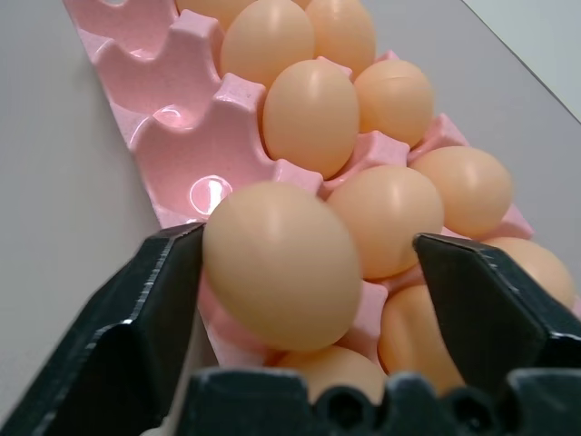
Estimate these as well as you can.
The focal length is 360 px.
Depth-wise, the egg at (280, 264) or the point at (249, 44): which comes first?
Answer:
egg at (280, 264)
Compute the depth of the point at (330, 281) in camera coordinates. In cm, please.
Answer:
8.4
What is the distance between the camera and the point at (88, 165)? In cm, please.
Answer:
15.7
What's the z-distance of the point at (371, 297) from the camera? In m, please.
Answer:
0.120
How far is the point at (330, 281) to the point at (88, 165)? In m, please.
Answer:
0.127
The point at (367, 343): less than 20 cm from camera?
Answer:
yes
